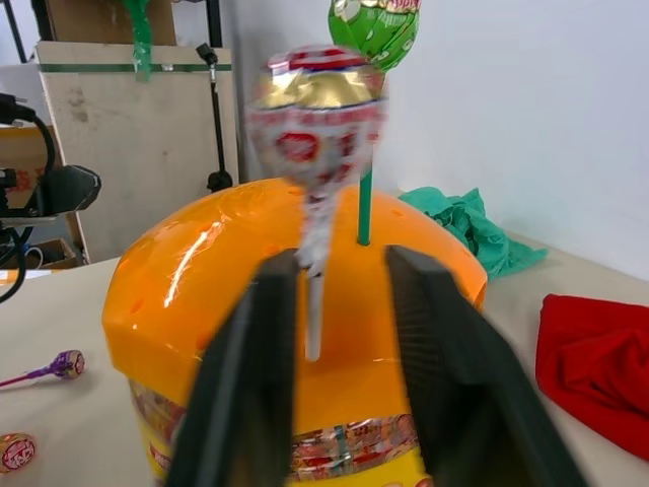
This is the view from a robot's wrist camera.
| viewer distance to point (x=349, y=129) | 8.2 centimetres |
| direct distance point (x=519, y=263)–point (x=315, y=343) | 57.3 centimetres |
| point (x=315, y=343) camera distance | 9.5 centimetres |
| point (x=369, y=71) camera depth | 8.7 centimetres |
